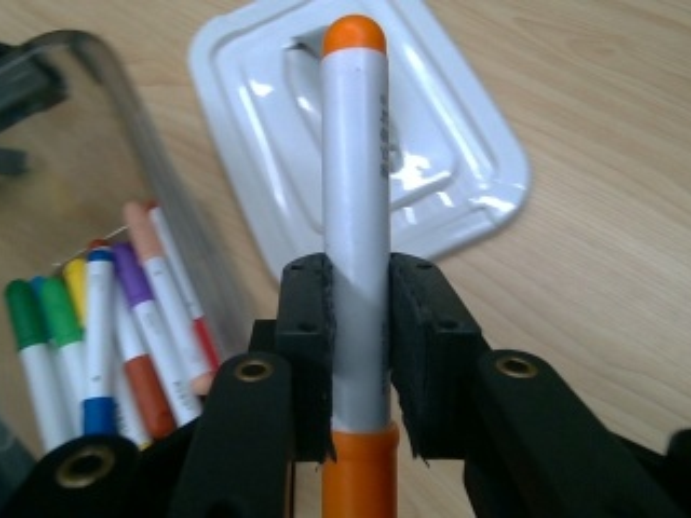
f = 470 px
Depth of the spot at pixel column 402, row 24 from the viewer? 32.6 cm.
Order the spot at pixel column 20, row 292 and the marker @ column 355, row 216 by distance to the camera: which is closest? The marker @ column 355, row 216.
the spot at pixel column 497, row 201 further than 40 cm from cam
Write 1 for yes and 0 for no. 0
